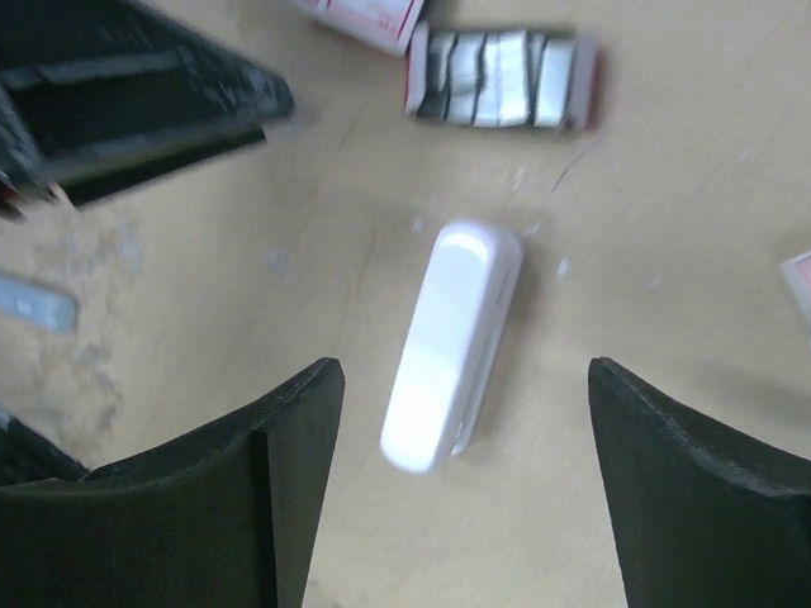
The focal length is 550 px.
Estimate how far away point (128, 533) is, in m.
0.057
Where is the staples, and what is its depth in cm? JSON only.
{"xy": [506, 80], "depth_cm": 22.6}
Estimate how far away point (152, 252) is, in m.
0.321
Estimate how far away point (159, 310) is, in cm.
32.3
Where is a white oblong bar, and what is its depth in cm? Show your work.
Position in the image: (453, 342)
Edge pixels: (415, 472), (486, 224)
Span in the image = sqrt((486 - 415)^2 + (472 - 224)^2) = 258 px
Real span ≈ 10.3 cm
Distance = focal length * real span / span in the image = 550 * 10.3 / 258 = 22.0 cm
